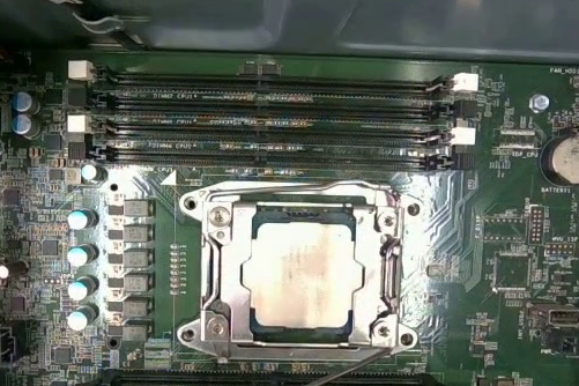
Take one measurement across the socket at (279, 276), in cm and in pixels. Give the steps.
Actual span ≈ 8.4 cm
Opposite edges: (201, 275), (400, 279)
Span in the image = √((400 − 201)² + (279 − 275)²) = 199 px
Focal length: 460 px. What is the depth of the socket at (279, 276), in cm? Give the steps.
Depth = focal length × actual span / span in the image = 460 × 8.4 / 199 = 19.4 cm
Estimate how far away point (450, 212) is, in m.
0.197
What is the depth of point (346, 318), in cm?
19.1
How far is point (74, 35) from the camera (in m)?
0.178
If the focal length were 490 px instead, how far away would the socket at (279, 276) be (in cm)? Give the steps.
Depth = focal length × actual span / span in the image = 490 × 8.4 / 199 = 20.7 cm
